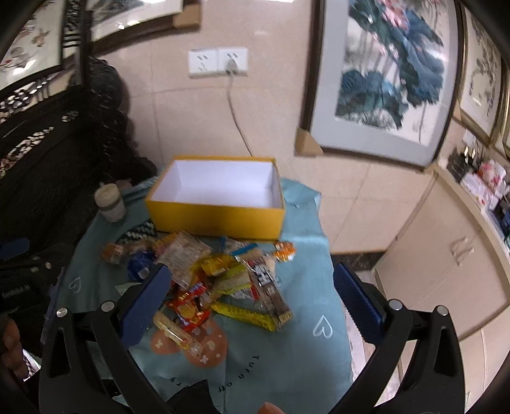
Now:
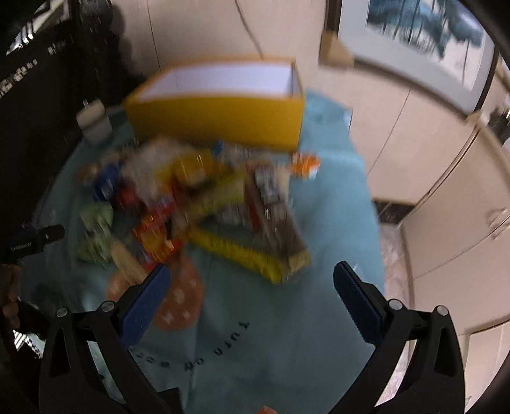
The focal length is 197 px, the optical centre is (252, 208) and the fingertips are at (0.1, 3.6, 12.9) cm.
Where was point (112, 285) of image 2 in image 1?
[156, 342]
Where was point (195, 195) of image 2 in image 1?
[216, 280]
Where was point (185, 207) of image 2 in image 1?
[209, 289]
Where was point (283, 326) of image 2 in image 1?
[280, 355]
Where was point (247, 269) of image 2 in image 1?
[253, 324]
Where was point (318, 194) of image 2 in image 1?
[295, 270]
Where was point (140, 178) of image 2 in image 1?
[174, 268]
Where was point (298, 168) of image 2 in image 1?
[281, 255]
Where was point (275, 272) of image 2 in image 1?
[271, 324]
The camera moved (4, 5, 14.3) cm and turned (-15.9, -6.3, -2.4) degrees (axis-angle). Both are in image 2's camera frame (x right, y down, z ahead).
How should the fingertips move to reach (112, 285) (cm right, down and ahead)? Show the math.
Match in image 1: (156, 342)
Lens distortion: too large to triangulate
Depth by eye ≈ 21.1 cm
Right of the camera ≈ -20.1 cm
Down from the camera ≈ 11.0 cm
Offset = (right, down, depth) − fingertips = (-20.1, 11.0, 21.1) − (0.1, 3.6, 12.9) = (-20.2, 7.4, 8.2) cm
Between the fingers? no
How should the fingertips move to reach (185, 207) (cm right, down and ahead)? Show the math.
Match in image 1: (209, 289)
Lens distortion: small
With the camera's turn undone = (209, 289) rotated by (15.9, 6.3, 2.4) degrees = (232, 228)
Shift in x = 232 − 185 = 47 px
Pixels from centre = 232 − 252 = -20 px
Depth = (focal length × move right − pixels from centre × move ahead) ÷ shift = (197 × 4 − (-20) × 14.3) ÷ 47 = (788 − (-286)) ÷ 47 = 1074 ÷ 47 = 22.9 cm
Right of the camera ≈ -8.0 cm
Down from the camera ≈ -0.1 cm
Offset = (right, down, depth) − fingertips = (-8.0, -0.1, 22.9) − (0.1, 3.6, 12.9) = (-8.1, -3.7, 10.0) cm
Between the fingers? no
